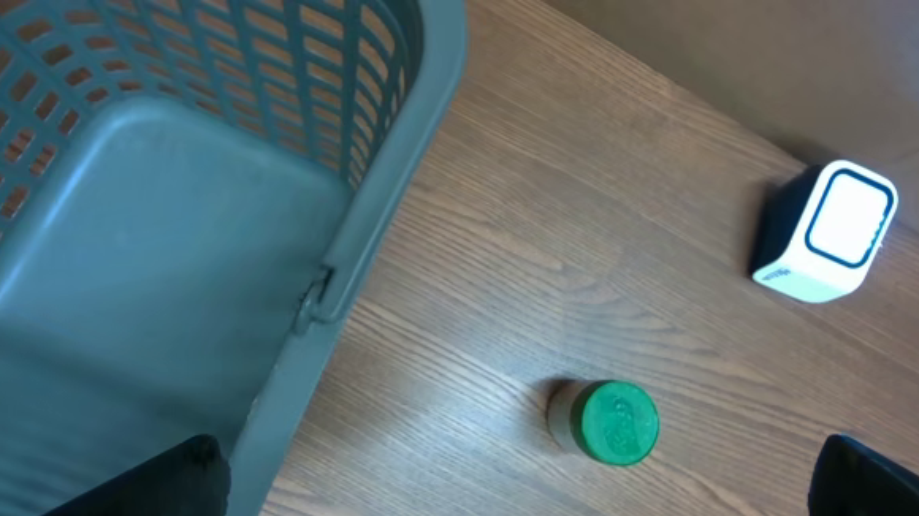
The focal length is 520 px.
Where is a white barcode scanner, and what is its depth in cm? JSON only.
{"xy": [826, 219], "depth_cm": 49.0}
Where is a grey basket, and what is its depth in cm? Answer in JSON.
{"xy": [206, 127], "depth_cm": 44.9}
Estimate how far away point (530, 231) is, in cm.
50.4
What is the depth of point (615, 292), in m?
0.512
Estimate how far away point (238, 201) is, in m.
0.447
